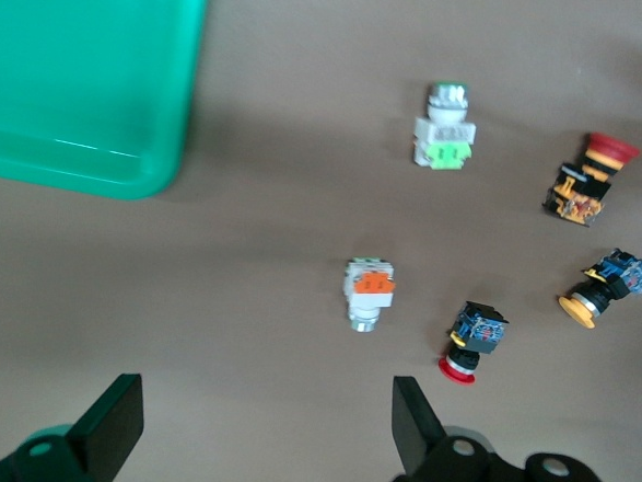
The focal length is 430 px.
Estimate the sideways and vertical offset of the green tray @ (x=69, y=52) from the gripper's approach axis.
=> left by 142 mm, up by 167 mm
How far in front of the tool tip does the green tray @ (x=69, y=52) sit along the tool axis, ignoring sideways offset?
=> 134 mm
